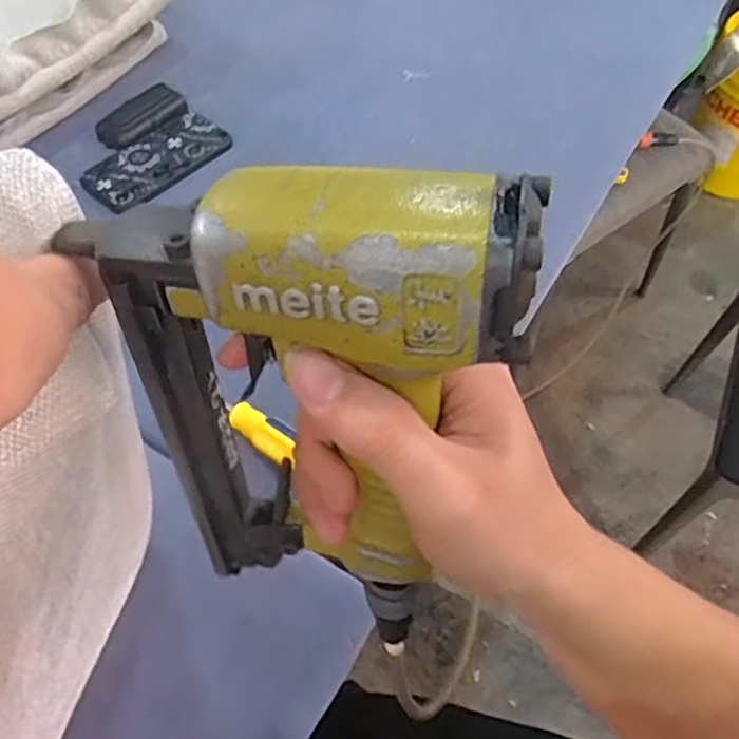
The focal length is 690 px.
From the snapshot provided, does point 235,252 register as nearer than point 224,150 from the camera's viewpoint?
Yes

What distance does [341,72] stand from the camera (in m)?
0.907

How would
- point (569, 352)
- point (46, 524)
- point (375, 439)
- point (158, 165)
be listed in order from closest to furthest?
point (375, 439), point (46, 524), point (158, 165), point (569, 352)

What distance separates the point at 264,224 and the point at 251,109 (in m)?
0.743

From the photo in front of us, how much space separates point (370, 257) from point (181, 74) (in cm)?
82.9

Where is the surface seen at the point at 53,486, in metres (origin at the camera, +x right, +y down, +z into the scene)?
(-0.107, 0.040, 0.234)

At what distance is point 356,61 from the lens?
3.036ft

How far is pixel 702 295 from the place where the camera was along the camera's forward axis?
180.5cm

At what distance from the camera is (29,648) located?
26.8 cm

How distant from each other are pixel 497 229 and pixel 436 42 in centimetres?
89.5

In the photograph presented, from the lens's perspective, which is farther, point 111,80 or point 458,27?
point 458,27

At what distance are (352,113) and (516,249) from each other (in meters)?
0.760

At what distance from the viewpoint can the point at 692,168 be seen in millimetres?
1407

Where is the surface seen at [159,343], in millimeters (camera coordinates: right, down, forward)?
(-69, -8, 225)

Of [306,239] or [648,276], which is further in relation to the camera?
[648,276]

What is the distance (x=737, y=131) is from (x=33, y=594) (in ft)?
6.918

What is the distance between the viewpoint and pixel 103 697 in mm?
445

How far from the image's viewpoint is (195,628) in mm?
478

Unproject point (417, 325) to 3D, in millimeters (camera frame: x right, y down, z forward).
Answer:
(13, -12, 181)

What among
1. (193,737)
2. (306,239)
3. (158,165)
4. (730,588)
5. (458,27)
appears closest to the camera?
(306,239)

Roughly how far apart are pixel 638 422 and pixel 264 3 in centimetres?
113.4

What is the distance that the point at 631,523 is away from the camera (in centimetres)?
140.2

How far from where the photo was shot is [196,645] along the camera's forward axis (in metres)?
0.476
